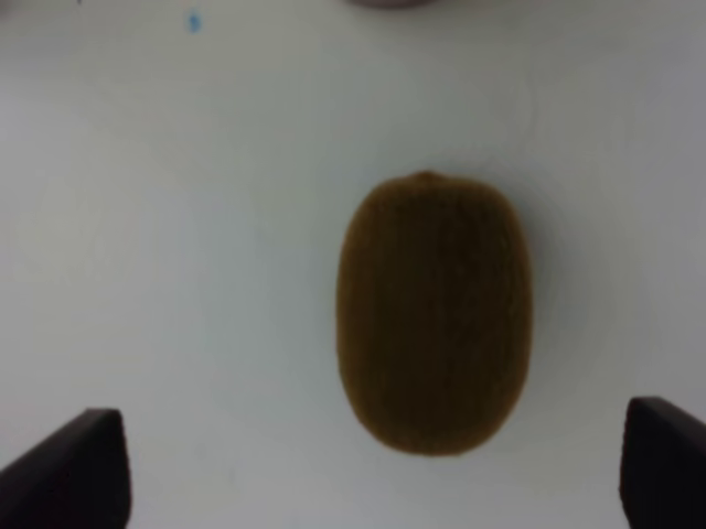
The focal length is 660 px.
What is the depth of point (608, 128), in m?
0.20
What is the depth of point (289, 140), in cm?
20.8
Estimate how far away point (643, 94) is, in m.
0.20
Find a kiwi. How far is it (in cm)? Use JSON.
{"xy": [435, 287], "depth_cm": 17.2}
